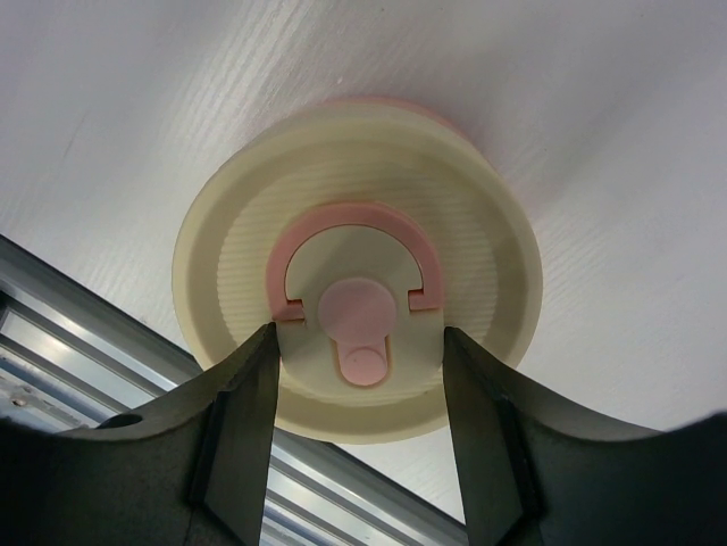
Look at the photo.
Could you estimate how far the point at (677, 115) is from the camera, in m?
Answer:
0.167 m
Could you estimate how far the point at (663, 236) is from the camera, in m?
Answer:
0.190 m
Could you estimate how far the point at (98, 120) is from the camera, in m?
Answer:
0.185 m
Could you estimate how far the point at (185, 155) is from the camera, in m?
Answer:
0.190 m
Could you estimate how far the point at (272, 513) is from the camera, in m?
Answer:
0.307 m
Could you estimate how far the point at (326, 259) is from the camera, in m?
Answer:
0.133 m
